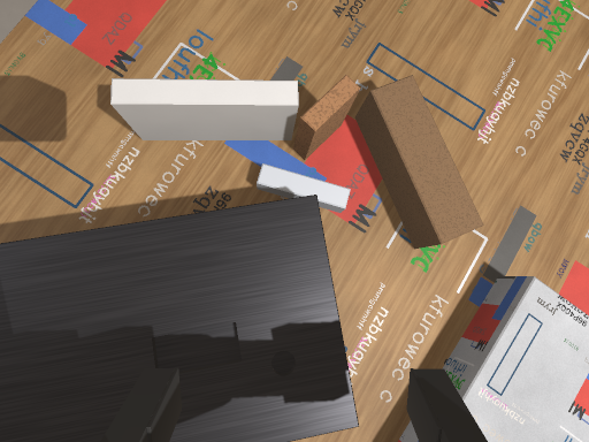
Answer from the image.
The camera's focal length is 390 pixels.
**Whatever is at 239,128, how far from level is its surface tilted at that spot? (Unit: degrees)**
90

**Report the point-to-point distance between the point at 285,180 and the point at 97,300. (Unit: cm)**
11.8

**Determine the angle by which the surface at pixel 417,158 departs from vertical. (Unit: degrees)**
90

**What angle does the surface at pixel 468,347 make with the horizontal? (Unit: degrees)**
90

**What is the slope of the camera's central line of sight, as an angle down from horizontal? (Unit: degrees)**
81

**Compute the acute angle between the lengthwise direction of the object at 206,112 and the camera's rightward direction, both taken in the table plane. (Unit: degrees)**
2

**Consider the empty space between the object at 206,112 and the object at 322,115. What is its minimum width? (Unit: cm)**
0.5

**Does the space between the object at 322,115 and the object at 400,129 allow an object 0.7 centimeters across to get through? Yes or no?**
Yes.

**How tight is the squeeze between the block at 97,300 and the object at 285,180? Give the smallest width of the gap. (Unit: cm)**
0.4

